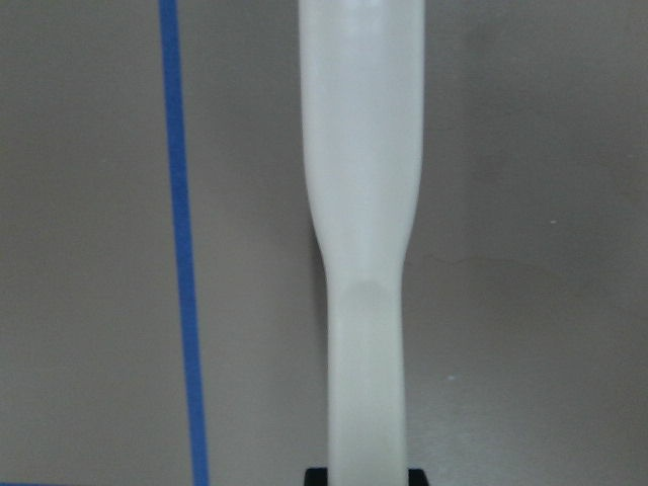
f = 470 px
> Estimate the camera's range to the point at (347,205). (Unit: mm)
About 146 millimeters.
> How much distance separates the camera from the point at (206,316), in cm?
About 26.9 centimeters.
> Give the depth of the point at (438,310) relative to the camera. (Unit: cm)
About 25.4 centimeters.
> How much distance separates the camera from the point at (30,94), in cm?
About 26.4 centimeters.
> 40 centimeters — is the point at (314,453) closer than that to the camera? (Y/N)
Y.
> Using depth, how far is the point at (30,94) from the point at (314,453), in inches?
About 10.3 inches.
